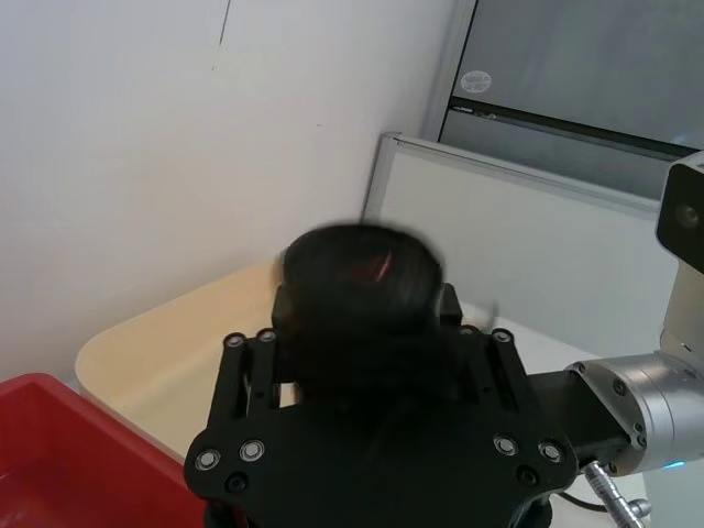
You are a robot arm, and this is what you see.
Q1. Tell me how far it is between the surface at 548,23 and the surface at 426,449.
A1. 39.6 inches.

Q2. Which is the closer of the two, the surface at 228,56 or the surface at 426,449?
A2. The surface at 426,449.

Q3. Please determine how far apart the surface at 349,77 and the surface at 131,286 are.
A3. 16.1 inches.

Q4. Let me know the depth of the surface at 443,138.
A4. 39.1 inches.

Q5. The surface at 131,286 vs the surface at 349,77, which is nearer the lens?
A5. The surface at 131,286.

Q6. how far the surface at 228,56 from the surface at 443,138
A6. 26.5 inches.

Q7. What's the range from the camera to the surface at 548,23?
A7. 34.1 inches.

